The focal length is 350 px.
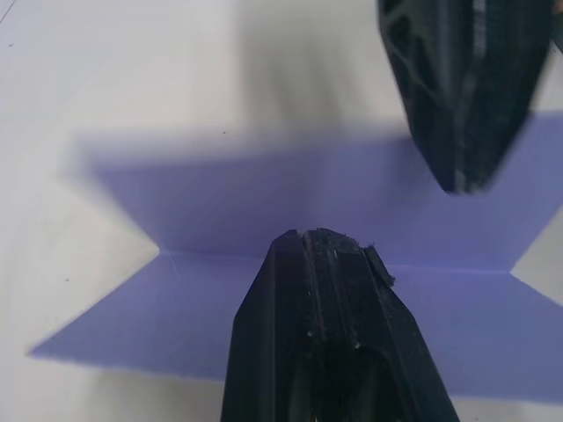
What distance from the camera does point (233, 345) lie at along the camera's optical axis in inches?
2.53

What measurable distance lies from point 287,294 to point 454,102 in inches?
1.90

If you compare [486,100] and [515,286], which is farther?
[515,286]

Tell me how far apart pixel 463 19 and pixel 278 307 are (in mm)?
62

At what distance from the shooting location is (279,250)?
7.5 cm

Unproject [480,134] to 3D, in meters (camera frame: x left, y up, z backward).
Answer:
(-0.039, 0.015, -0.068)

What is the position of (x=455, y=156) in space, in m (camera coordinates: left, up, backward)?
(-0.035, 0.011, -0.069)

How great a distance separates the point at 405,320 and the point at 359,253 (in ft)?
0.052

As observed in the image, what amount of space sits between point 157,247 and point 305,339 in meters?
0.088

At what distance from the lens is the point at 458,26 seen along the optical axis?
63 millimetres

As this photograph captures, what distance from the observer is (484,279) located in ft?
0.364

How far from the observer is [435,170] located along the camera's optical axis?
0.075 m

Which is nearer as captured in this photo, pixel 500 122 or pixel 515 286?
pixel 500 122

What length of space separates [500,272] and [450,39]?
8.3cm

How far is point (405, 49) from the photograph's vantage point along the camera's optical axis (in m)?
0.069

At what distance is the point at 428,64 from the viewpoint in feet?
0.217

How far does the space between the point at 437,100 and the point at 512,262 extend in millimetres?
74

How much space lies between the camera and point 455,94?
65mm

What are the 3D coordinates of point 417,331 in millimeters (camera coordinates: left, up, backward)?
(-25, -22, -64)

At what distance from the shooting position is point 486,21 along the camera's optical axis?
0.063 m
